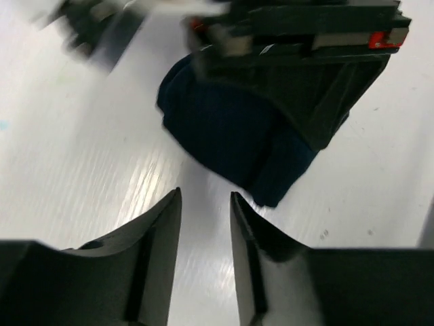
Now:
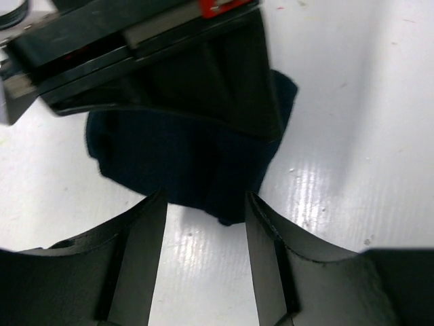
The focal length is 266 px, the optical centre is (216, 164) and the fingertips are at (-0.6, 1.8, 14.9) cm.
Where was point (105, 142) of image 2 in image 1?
[177, 99]
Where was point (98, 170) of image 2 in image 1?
[161, 121]
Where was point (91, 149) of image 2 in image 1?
[162, 100]
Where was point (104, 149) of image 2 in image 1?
[175, 104]
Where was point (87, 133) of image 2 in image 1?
[166, 85]
